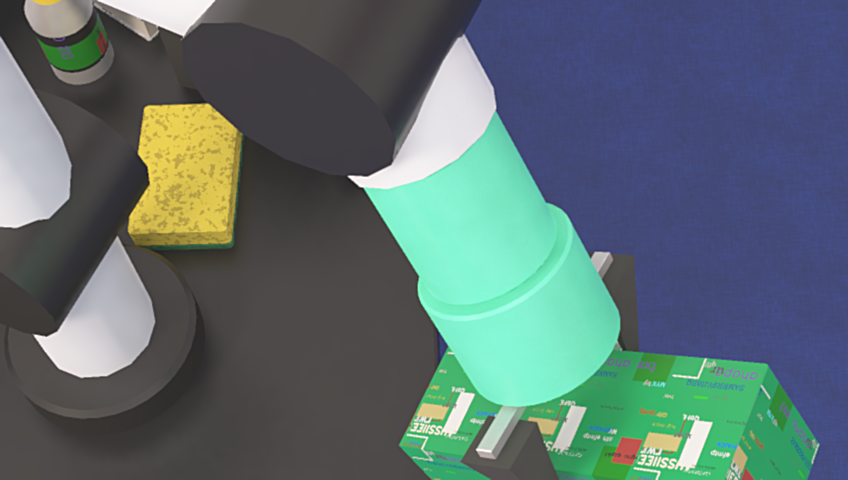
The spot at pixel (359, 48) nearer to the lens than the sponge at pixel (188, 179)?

yes

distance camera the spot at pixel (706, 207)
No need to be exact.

approx. 187 cm

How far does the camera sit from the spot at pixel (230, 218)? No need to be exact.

approx. 109 cm

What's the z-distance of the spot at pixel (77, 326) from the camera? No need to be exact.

approx. 96 cm

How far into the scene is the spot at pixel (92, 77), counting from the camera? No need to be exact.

approx. 118 cm

